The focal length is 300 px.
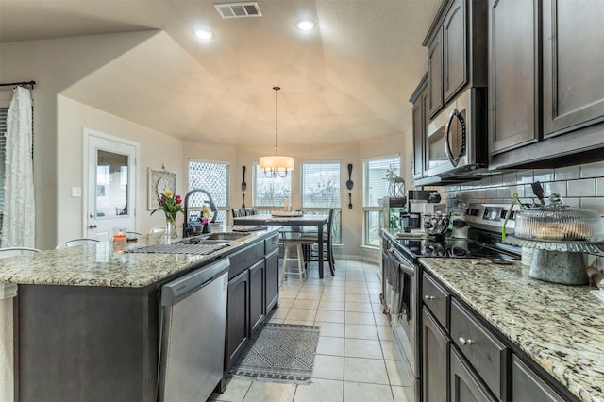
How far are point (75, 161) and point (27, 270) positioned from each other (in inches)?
102

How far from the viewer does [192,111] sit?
4.64 meters

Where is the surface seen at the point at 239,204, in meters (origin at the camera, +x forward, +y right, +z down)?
(6.16, -1.30, 0.07)

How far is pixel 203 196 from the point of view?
5766 millimetres

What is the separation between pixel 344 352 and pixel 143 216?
11.7 ft

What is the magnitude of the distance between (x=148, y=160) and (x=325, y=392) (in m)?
4.10

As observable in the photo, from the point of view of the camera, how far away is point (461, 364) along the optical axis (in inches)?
39.4

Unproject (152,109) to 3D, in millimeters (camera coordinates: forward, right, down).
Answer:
(4137, -2085, -1269)

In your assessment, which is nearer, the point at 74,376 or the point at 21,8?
the point at 74,376

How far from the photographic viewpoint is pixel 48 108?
3.19 meters

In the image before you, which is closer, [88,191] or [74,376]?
[74,376]

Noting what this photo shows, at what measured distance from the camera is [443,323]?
1199 millimetres

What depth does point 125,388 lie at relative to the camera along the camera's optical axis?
120 cm

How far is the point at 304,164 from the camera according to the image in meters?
6.00

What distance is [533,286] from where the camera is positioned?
1.02 m

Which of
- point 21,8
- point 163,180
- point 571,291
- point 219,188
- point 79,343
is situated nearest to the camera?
point 571,291

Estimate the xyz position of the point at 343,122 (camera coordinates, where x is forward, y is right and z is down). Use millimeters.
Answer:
(5082, 719, -1349)

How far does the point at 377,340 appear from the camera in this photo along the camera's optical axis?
250cm

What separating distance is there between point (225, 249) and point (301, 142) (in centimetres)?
430

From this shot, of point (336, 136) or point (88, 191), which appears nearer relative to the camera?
point (88, 191)

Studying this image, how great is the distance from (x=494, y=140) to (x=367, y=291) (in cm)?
292

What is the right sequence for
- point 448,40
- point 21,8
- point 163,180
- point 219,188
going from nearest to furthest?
point 448,40, point 21,8, point 163,180, point 219,188

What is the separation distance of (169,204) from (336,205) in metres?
3.87
